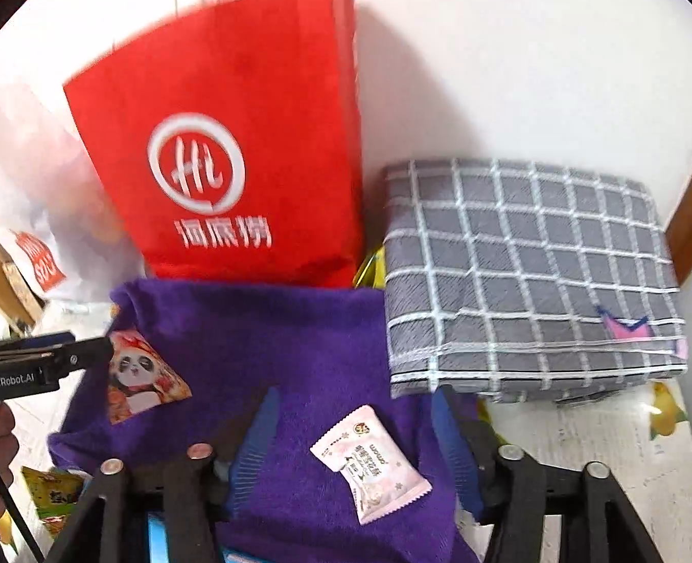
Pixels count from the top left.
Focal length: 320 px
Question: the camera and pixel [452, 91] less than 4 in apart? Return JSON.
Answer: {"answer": false}

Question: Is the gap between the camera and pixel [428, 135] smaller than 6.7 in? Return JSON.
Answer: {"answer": false}

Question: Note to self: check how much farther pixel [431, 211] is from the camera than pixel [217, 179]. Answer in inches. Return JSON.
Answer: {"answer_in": 2.5}

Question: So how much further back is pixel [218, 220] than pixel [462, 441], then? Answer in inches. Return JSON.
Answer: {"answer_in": 6.5}

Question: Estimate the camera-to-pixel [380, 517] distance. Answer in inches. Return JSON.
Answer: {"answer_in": 6.4}

